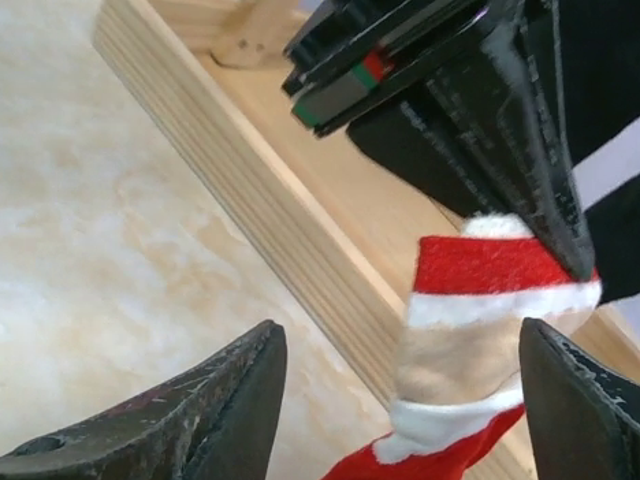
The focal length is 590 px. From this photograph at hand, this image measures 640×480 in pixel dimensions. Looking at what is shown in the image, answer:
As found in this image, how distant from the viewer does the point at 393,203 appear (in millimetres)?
521

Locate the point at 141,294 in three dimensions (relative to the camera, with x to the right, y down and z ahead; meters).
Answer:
(-0.093, 0.029, 0.335)

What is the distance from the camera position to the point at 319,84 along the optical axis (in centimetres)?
15.5

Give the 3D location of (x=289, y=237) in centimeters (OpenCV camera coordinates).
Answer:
(-1.8, -0.2, 38.1)

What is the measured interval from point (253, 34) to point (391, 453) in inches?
16.83

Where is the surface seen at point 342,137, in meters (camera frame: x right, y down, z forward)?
(0.023, -0.094, 0.551)

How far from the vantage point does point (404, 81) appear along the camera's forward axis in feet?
0.466

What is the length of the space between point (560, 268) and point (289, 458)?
0.197 meters

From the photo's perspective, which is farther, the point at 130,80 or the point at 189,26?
the point at 189,26

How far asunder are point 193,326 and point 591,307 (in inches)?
8.78

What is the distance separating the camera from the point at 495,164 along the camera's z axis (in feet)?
0.488

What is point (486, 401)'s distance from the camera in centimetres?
15.9

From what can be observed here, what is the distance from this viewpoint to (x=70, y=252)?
33.2cm

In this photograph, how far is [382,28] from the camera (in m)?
0.137

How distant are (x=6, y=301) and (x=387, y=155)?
21.6 centimetres

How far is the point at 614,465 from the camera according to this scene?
75 mm

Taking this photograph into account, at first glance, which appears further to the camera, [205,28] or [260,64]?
[260,64]

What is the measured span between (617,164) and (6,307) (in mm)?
631

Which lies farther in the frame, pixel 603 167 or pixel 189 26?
pixel 603 167

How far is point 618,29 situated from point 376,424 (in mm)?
251

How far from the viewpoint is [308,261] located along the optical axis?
1.231 ft

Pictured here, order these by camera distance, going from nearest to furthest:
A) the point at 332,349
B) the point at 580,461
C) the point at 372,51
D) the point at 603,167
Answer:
the point at 580,461
the point at 372,51
the point at 332,349
the point at 603,167

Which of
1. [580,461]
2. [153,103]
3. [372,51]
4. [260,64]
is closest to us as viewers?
[580,461]
